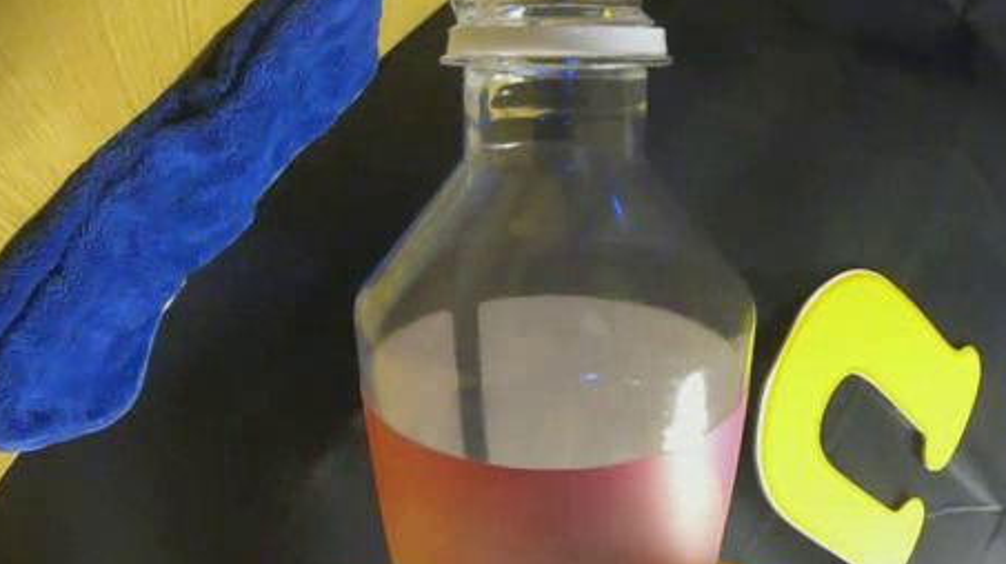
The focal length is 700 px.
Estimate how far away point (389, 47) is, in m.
0.594
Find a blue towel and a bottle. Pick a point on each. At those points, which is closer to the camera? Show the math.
Blue towel: pixel (36, 367), depth ≈ 28.7 cm
Bottle: pixel (549, 307), depth ≈ 9.0 cm
Depths: 9.0 < 28.7
Answer: bottle
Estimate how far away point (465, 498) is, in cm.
9.4
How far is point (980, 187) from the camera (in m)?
0.663
